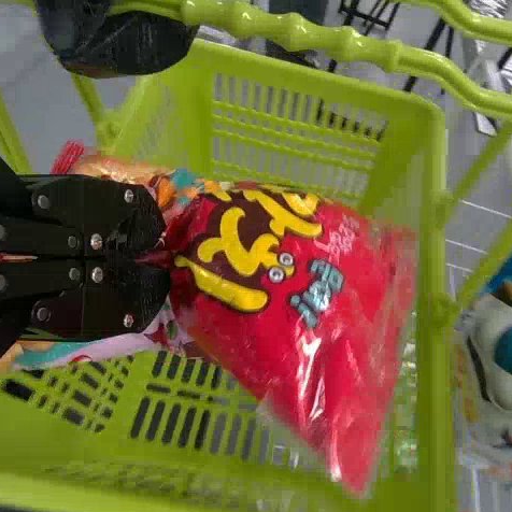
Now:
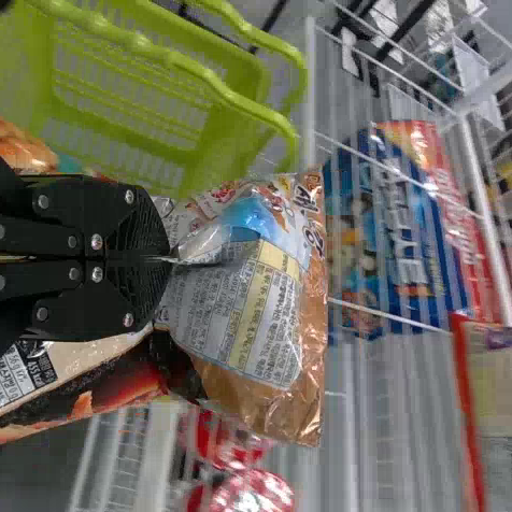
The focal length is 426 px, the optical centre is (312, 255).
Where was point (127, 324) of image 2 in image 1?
on the gripper
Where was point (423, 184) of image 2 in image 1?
out of view
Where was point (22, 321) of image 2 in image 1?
on the gripper
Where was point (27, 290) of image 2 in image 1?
on the gripper
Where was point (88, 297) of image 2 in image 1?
on the gripper
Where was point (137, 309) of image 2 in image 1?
on the gripper
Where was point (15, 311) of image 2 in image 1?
on the gripper
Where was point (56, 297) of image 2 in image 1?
on the gripper
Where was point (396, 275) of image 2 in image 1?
out of view
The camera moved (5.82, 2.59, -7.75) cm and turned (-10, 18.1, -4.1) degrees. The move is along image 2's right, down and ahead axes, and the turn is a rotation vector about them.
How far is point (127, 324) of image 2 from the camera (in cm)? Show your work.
In image 1: it moves with the camera, so can't triangulate
Depth ≈ 14.6 cm
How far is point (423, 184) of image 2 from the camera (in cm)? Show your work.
In image 1: out of view, so can't triangulate
Depth ≈ 49.3 cm
